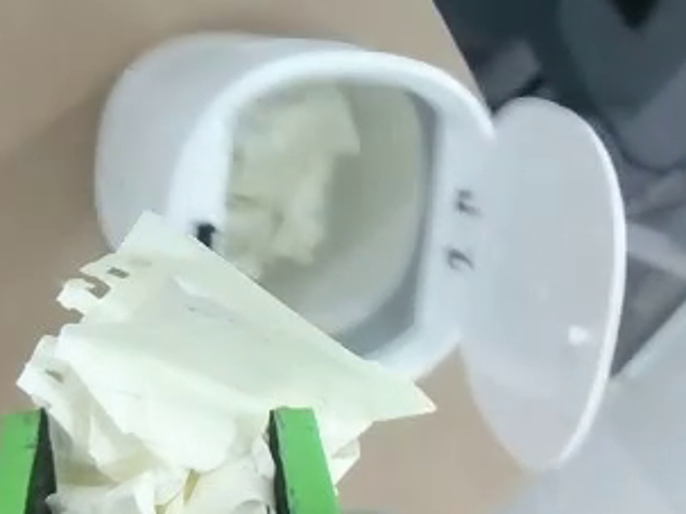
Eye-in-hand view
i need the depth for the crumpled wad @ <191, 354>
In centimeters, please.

14.1 cm

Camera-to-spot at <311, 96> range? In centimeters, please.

35.8 cm

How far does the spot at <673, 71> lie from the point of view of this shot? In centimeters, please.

120.9 cm

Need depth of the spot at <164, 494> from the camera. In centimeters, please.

13.5 cm

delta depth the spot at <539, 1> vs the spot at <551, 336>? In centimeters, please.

85.7 cm

